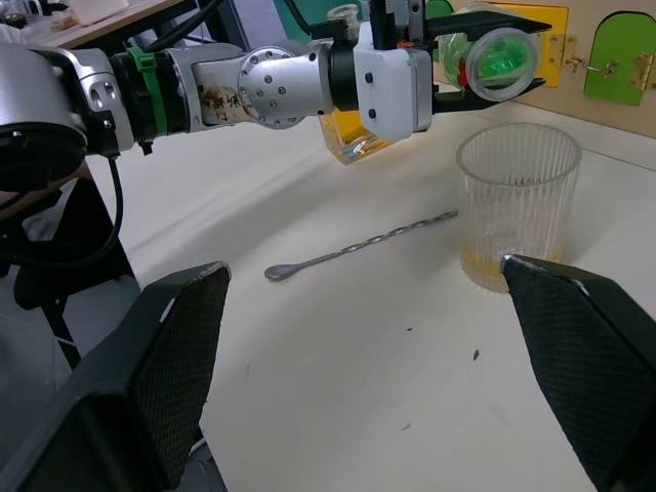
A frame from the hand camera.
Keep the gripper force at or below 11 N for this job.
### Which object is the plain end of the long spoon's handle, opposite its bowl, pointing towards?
The clear drinking glass

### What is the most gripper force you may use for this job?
11 N

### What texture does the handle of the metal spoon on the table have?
Twisted, like a spiral

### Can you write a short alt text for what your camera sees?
A robot arm holds a clear and green container over a white table with a ribbed glass and a long metal spoon.

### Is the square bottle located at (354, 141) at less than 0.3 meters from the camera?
no

